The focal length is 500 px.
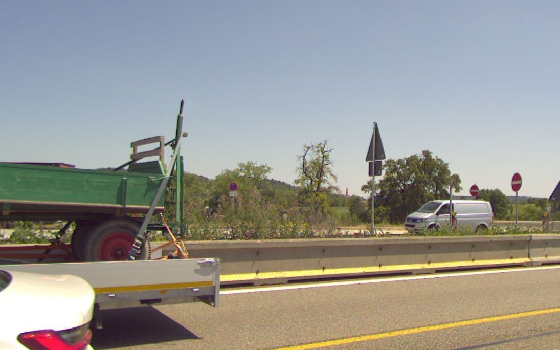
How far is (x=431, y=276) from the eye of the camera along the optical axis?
411 inches

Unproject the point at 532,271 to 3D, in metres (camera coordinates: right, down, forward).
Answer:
(5.82, 2.13, 11.50)

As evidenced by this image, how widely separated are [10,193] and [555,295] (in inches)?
326

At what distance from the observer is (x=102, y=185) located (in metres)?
5.34

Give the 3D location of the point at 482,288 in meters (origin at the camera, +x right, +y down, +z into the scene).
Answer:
(3.66, 1.98, 9.02)

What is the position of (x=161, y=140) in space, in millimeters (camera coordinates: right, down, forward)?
(-1534, -422, 6566)

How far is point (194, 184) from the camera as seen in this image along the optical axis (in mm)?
6356

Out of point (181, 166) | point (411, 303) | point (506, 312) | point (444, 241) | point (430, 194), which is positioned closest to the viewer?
point (181, 166)

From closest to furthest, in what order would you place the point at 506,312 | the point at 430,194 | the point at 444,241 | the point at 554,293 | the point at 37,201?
the point at 37,201
the point at 506,312
the point at 554,293
the point at 444,241
the point at 430,194

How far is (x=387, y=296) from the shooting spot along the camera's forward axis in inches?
319

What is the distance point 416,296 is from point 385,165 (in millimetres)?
71342

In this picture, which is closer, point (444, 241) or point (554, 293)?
point (554, 293)

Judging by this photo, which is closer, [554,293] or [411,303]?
[411,303]

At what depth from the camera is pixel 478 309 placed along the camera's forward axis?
7.20 metres

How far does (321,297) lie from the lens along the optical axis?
7973 millimetres

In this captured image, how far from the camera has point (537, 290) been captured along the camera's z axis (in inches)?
354

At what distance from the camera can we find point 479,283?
9607mm

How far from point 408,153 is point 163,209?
72.2 metres

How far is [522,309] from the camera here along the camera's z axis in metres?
7.36

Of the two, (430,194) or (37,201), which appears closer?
(37,201)

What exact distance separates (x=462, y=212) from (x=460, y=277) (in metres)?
17.4

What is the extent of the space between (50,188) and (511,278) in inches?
360

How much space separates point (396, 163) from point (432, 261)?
69.1 m
